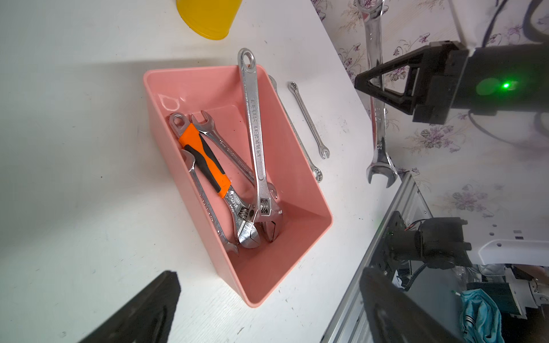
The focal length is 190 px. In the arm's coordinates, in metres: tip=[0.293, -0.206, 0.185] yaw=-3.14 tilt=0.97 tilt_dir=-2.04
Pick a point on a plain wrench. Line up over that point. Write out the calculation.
Plain wrench: at (292, 86)
Where the gripper would land: (191, 260)
Error right in the picture ≈ 0.169 m
Error up in the picture ≈ 0.326 m
Picture right, in the arm's axes = (cos(yaw), sin(yaw)) = (cos(-3.14), sin(-3.14)) = (-1.000, -0.002)
Picture up, in the arm's axes = (-sin(yaw), cos(yaw)) = (0.002, -1.000)
Move = error right * picture right + error up * picture up = 0.169 * (-1.000, -0.002) + 0.326 * (0.002, -1.000) = (-0.168, -0.326) m
Target = tip + move = (0.293, -0.206) + (-0.168, -0.326) = (0.125, -0.532) m
Length of the move = sqrt((-0.168)^2 + (-0.326)^2) = 0.367 m
Lined up to begin with (within 0.02 m)? 0.367 >= 0.02, so no
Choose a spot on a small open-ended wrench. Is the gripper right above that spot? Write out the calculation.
Small open-ended wrench: at (231, 245)
Where the gripper would land: (191, 260)
Error right in the picture ≈ 0.047 m
Error up in the picture ≈ 0.015 m
Picture right, in the arm's axes = (cos(yaw), sin(yaw)) = (cos(-3.14), sin(-3.14)) = (-1.000, -0.002)
Picture up, in the arm's axes = (-sin(yaw), cos(yaw)) = (0.002, -1.000)
Move = error right * picture right + error up * picture up = 0.047 * (-1.000, -0.002) + 0.015 * (0.002, -1.000) = (-0.047, -0.015) m
Target = tip + move = (0.293, -0.206) + (-0.047, -0.015) = (0.246, -0.221) m
Length of the move = sqrt((-0.047)^2 + (-0.015)^2) = 0.049 m
Lined up (within 0.02 m)? 0.049 >= 0.02, so no
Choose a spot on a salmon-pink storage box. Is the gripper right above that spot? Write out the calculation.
Salmon-pink storage box: at (186, 91)
Where the gripper would land: (191, 260)
Error right in the picture ≈ -0.042 m
Error up in the picture ≈ 0.181 m
Picture right, in the arm's axes = (cos(yaw), sin(yaw)) = (cos(-3.14), sin(-3.14)) = (-1.000, -0.002)
Picture up, in the arm's axes = (-sin(yaw), cos(yaw)) = (0.002, -1.000)
Move = error right * picture right + error up * picture up = -0.042 * (-1.000, -0.002) + 0.181 * (0.002, -1.000) = (0.042, -0.181) m
Target = tip + move = (0.293, -0.206) + (0.042, -0.181) = (0.335, -0.387) m
Length of the move = sqrt(0.042^2 + (-0.181)^2) = 0.186 m
Lined up (within 0.02 m)? 0.186 >= 0.02, so no
